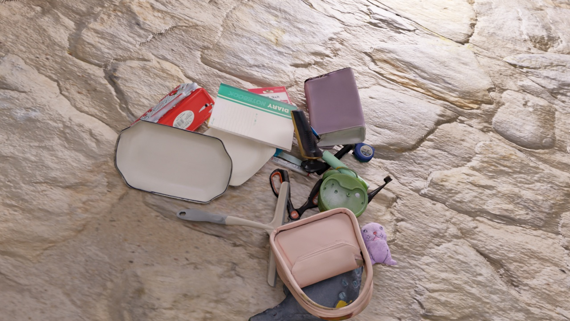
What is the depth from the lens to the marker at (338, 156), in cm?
107.5
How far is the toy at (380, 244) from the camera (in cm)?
96.9
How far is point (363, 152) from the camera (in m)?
1.088
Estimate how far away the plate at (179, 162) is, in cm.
93.3
